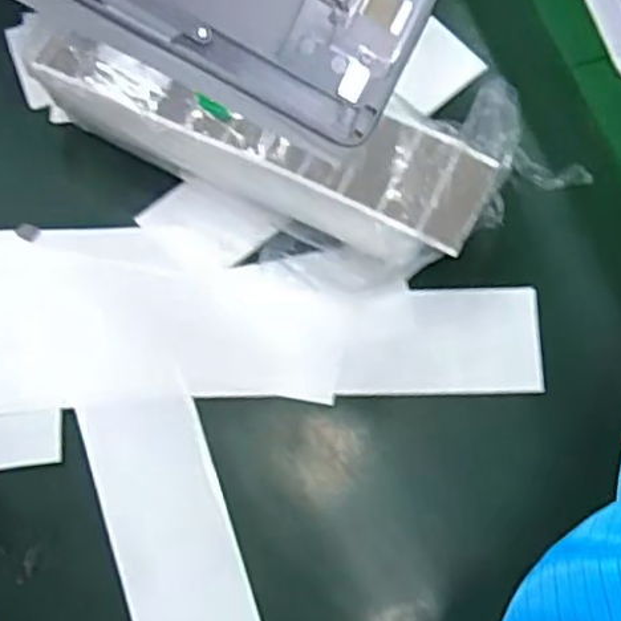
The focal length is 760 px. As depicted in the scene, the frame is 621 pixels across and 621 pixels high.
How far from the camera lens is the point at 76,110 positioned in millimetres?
450

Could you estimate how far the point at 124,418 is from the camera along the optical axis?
399mm

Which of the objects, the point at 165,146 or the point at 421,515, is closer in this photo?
the point at 421,515

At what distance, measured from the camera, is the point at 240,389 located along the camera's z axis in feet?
1.322

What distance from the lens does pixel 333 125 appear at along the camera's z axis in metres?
0.242

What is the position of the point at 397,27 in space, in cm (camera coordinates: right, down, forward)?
(2.8, -8.6, 24.4)

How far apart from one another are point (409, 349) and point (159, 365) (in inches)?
5.18

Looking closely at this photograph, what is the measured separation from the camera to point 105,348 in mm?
413

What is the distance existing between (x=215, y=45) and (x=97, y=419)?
0.729ft

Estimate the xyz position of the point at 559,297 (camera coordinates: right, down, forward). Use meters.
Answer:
(0.136, -0.006, 0.408)

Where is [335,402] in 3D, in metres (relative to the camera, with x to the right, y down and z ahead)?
(0.014, 0.050, 0.397)

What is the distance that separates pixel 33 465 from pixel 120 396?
0.176 ft

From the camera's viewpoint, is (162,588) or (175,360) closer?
(162,588)

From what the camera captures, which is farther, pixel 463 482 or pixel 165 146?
pixel 165 146

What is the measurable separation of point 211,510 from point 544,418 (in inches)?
6.99

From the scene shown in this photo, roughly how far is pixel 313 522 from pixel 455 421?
0.090 m

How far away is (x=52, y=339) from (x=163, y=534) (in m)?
0.120

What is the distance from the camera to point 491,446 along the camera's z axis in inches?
14.99

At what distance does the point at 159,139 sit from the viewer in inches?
16.77

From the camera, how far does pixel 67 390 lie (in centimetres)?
40.2

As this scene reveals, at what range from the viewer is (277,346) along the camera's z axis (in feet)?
1.341
